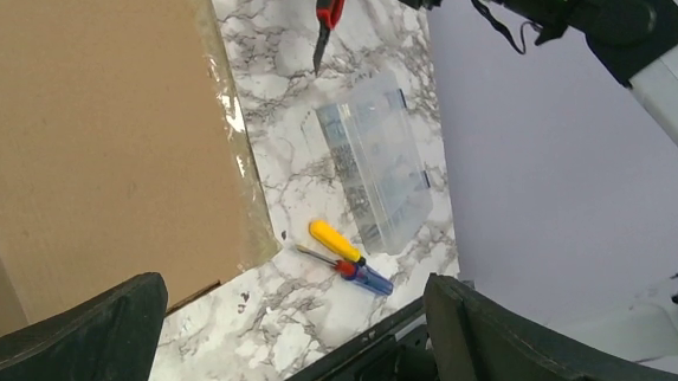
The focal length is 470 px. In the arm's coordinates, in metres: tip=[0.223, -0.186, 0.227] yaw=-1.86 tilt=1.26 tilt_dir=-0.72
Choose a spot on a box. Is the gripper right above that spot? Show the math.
Box: pixel (89, 149)
Going straight down, the gripper lands at: (73, 292)
Gap right in the image ≈ 0.001 m
Gap up in the image ≈ 0.077 m
Image right, in the arm's axes = (cos(yaw), sin(yaw)) = (cos(-1.86), sin(-1.86)) = (-0.285, -0.958)
Image up, in the arm's axes = (-sin(yaw), cos(yaw)) = (0.958, -0.285)
Move = gap right × image right + gap up × image up = 0.001 × (-0.285, -0.958) + 0.077 × (0.958, -0.285) = (0.073, -0.023) m
New position = tip + move = (0.223, -0.186) + (0.073, -0.023) = (0.296, -0.209) m
Length of the move = √(0.073² + (-0.023)²) = 0.077 m
Lined up (within 0.02 m)? 0.077 ≥ 0.02, so no
